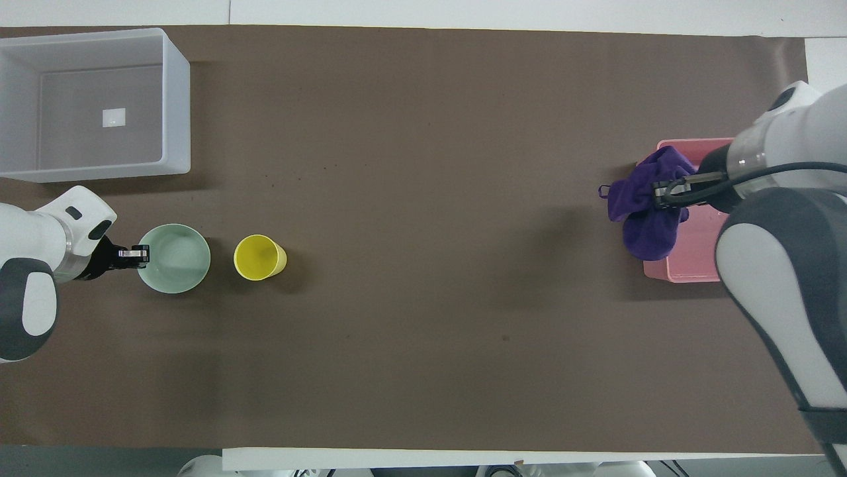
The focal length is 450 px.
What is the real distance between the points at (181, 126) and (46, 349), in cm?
47.8
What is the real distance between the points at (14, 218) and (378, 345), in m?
0.55
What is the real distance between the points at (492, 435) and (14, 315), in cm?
70.8
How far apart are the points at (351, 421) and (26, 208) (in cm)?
73.0
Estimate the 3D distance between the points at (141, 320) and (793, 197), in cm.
95.4
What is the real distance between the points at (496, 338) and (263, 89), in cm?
65.3
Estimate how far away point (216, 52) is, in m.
0.88
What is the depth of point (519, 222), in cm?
85.4
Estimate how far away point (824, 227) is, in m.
0.29
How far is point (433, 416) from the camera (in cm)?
82.3
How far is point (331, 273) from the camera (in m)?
0.84
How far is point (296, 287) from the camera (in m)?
0.84
